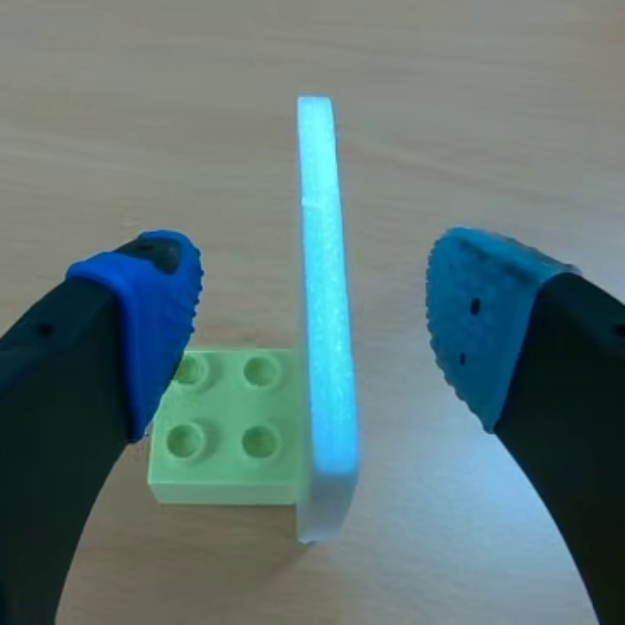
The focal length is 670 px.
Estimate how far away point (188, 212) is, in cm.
20.6
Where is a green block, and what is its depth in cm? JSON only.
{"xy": [227, 421], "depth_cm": 14.6}
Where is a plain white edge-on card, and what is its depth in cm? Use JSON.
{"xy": [317, 251], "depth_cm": 9.3}
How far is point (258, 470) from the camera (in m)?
0.141
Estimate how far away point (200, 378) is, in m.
0.151
